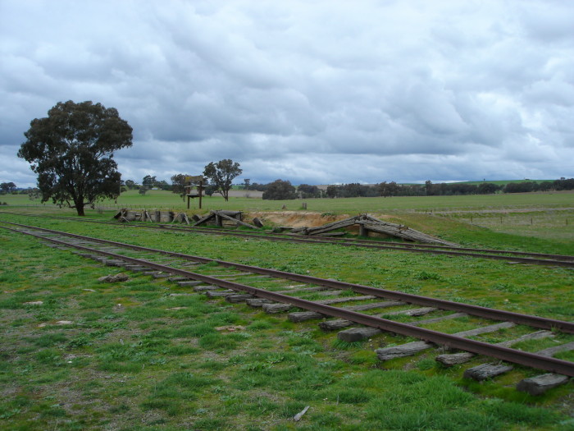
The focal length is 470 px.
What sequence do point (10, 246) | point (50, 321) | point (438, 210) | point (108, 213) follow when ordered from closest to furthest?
point (50, 321) < point (10, 246) < point (438, 210) < point (108, 213)

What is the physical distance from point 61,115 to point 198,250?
158 feet

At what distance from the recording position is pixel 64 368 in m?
6.08

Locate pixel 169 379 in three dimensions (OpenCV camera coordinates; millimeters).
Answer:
(-1385, 1930, 5547)

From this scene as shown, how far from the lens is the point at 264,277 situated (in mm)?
12070

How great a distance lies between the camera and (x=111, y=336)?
7449 mm

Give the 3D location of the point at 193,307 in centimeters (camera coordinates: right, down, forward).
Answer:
(-181, 177, 908)

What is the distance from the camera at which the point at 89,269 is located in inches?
559

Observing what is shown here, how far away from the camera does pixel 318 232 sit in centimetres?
2683

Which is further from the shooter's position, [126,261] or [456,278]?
[126,261]

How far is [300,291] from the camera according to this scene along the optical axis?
1018 cm

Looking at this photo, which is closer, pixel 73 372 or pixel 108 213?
pixel 73 372

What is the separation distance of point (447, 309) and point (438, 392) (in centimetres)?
373

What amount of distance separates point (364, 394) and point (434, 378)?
33.4 inches

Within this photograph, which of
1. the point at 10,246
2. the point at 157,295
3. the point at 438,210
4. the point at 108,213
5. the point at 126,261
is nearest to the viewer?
the point at 157,295

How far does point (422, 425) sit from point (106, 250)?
54.6 ft

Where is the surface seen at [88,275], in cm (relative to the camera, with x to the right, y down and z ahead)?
(-552, 167, 1313)

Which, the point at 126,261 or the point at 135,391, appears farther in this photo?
the point at 126,261

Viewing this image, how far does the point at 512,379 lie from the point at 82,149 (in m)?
60.8

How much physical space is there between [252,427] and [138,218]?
1751 inches

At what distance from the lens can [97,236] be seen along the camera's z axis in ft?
89.7

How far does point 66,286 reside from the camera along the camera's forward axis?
11719 millimetres

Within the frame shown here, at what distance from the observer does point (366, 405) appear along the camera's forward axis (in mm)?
4715
